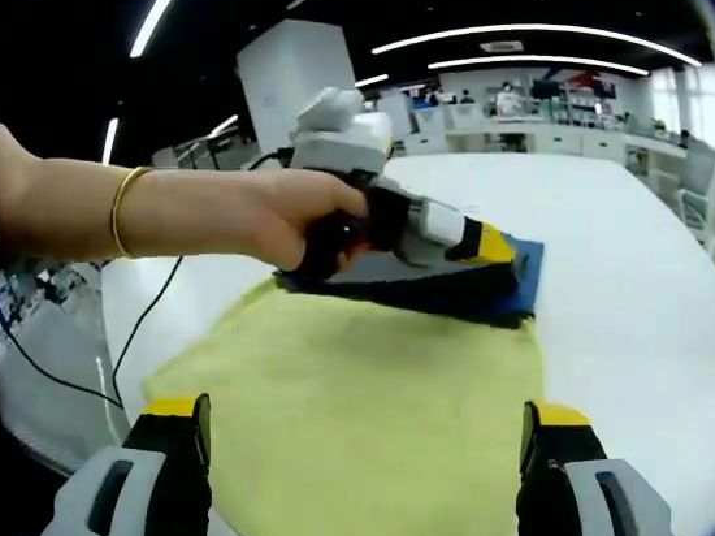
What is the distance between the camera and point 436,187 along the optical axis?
59.9cm

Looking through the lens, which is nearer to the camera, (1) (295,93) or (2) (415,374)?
(2) (415,374)

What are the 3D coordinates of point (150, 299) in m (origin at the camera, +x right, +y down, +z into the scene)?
(-0.434, 0.064, 0.455)

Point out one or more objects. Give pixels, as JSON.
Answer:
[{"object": "white table", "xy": [657, 290]}]

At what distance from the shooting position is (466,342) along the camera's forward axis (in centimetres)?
20.5

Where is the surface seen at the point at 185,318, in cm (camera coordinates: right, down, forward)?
(-26.0, 7.4, 35.3)

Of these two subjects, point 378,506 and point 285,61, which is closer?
point 378,506

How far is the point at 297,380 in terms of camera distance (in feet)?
0.69

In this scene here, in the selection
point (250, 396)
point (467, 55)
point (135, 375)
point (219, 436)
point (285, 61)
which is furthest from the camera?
point (467, 55)

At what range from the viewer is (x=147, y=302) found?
44.8cm

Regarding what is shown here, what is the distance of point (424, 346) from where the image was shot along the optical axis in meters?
0.21

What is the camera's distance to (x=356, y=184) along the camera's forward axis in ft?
0.54

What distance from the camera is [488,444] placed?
12.7 cm

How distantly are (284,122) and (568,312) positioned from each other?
10.866 ft

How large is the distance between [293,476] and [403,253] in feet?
0.55

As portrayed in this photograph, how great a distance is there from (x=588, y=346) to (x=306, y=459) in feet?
0.75

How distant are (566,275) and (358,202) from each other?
0.784 ft

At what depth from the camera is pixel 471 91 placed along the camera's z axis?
5.21m
